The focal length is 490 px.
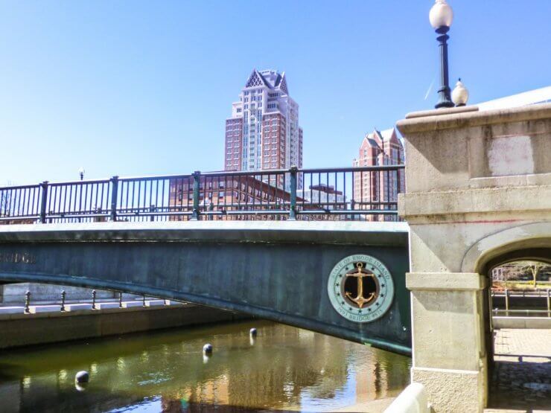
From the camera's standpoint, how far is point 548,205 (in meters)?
6.14

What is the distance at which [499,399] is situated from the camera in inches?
298

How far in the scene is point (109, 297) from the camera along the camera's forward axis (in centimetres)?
3416

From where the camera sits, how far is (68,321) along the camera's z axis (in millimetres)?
24219

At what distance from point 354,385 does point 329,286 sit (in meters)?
9.28

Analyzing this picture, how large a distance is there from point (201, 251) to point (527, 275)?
59688mm

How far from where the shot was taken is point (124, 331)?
90.6ft

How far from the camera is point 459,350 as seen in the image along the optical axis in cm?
639

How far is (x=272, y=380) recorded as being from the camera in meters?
17.0

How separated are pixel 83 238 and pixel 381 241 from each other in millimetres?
6246

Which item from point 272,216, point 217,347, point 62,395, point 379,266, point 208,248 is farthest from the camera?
point 217,347

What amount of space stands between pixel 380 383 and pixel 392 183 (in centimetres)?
984

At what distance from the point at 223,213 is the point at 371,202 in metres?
2.77

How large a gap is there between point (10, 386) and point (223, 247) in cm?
1178

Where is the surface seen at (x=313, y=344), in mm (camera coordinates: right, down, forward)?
(2009, 7215, 25500)

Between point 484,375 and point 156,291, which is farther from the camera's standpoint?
point 156,291

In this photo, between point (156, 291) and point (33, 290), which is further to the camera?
point (33, 290)

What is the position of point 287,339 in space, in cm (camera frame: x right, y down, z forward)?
(65, 752, 2747)

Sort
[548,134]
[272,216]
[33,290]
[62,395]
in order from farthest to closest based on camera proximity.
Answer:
[33,290], [62,395], [272,216], [548,134]

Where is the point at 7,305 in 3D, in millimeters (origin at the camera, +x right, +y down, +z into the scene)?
(-14155, 5222, 25672)

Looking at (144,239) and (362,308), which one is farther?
(144,239)

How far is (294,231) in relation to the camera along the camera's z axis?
26.7 feet

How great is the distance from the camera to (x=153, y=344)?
25.2m
